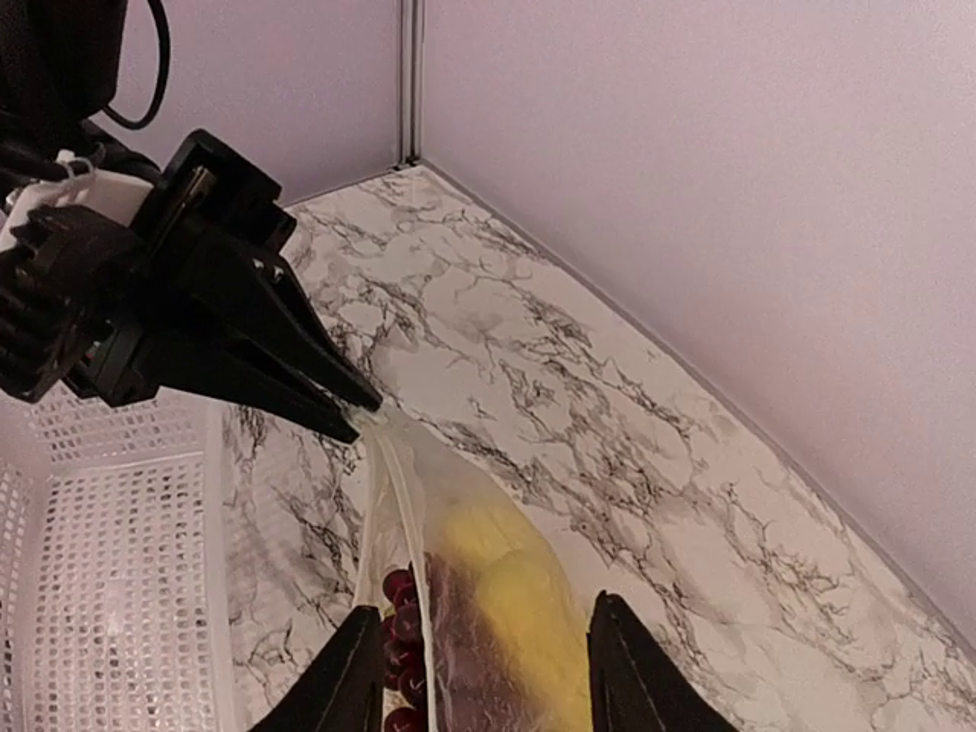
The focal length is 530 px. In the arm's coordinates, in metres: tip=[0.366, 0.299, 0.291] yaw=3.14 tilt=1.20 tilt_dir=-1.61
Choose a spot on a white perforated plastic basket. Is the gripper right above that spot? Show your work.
White perforated plastic basket: pixel (113, 601)
Going straight down, the gripper lands at: (443, 718)
Offset right in the image ~ -0.270 m
Offset up in the image ~ 0.055 m
Image right, in the arm's axes = (cos(yaw), sin(yaw)) = (cos(3.14), sin(3.14)) = (-1.000, 0.002)
Image up, in the arm's axes = (-sin(yaw), cos(yaw)) = (-0.002, -1.000)
Move = offset right * image right + offset up * image up = -0.270 * (-1.000, 0.002) + 0.055 * (-0.002, -1.000) = (0.270, -0.056) m
Goal = tip + move = (0.366, 0.299) + (0.270, -0.056) = (0.636, 0.243) m
Distance to move = sqrt(0.270**2 + (-0.056)**2) = 0.276 m
Lined up (within 0.02 m)? 0.276 >= 0.02, so no
